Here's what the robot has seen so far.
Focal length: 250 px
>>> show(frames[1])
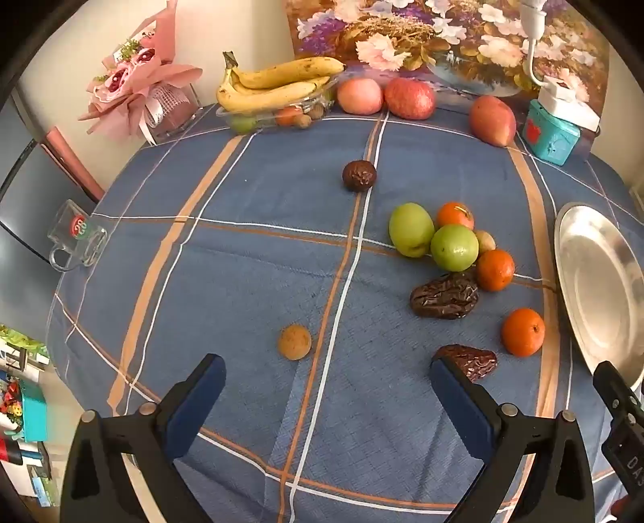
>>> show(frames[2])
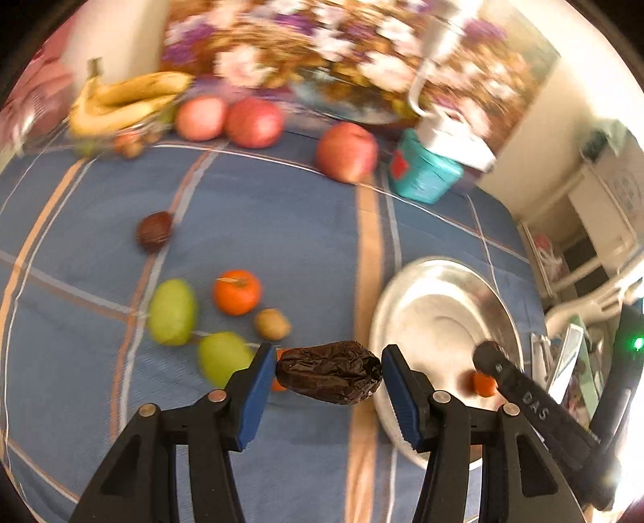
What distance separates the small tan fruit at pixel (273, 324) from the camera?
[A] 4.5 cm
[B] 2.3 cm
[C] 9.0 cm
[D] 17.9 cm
[D]
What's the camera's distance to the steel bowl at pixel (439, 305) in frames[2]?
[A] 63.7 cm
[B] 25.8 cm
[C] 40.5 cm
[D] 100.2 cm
[B]
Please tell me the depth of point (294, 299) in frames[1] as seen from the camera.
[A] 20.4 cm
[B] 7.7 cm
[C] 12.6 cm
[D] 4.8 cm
[A]
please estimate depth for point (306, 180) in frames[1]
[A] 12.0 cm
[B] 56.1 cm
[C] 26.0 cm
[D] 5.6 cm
[C]
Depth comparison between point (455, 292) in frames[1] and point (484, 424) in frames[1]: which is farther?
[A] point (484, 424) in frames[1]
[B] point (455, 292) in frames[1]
[B]
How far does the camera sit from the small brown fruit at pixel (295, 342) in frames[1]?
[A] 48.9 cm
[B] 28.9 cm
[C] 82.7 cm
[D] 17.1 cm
[D]
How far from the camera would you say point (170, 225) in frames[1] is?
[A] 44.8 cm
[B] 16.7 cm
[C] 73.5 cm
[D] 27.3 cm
[D]
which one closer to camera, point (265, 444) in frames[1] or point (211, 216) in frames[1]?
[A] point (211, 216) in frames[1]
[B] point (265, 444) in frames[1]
[B]
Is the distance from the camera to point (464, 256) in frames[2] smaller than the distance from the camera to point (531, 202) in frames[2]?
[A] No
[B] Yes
[B]
